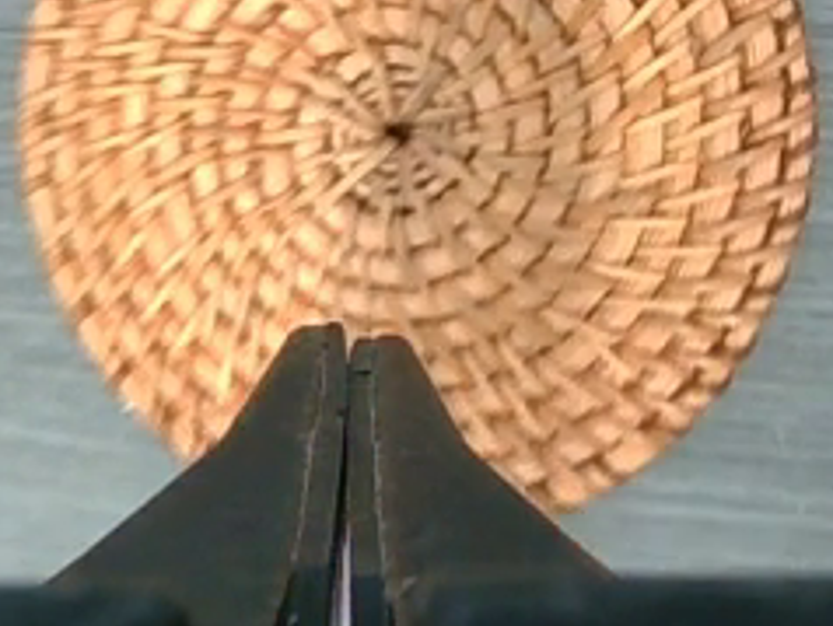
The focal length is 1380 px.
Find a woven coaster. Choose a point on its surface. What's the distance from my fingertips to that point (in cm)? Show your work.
Where the fingertips would meet: at (346, 359), depth ≈ 14.9 cm
Woven coaster: at (411, 47), depth ≈ 17.9 cm
Ahead = object depth − fingertip depth = 17.9 − 14.9 = 3.0 cm
Right of the fingertips ≈ 0.8 cm
Down from the fingertips ≈ -3.7 cm
Total distance = √(ahead² + right² + down²) = √(3.0² + 0.8² + (-3.7)²) = 4.8 cm
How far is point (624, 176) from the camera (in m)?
0.175
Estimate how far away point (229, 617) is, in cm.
7.3
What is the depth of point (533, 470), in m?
0.183
